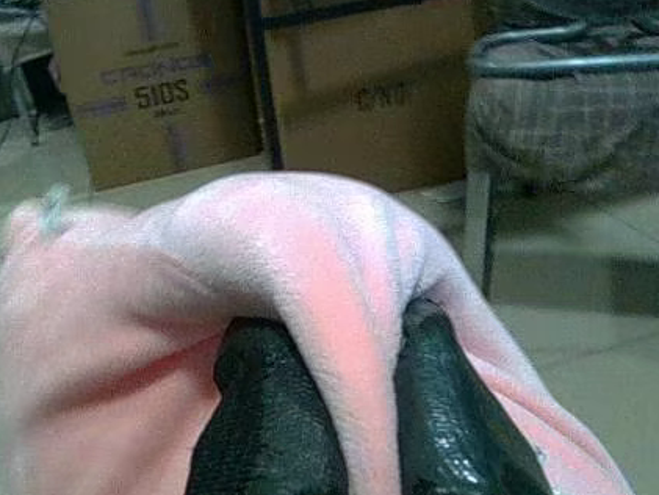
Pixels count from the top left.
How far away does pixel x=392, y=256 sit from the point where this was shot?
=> ~7.9 cm
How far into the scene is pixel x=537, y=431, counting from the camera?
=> ~10.8 cm
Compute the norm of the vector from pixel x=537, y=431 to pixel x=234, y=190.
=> ~6.5 cm
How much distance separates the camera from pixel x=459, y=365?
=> ~7.0 cm
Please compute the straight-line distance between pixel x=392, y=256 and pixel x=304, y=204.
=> ~1.3 cm
